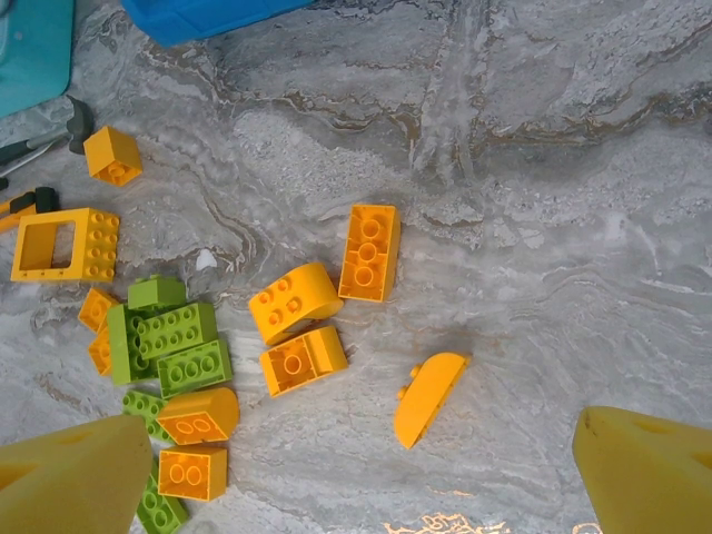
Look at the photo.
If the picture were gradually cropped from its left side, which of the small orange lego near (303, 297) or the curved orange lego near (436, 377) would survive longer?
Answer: The curved orange lego
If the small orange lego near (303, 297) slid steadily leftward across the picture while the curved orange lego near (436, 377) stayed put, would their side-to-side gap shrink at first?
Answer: No
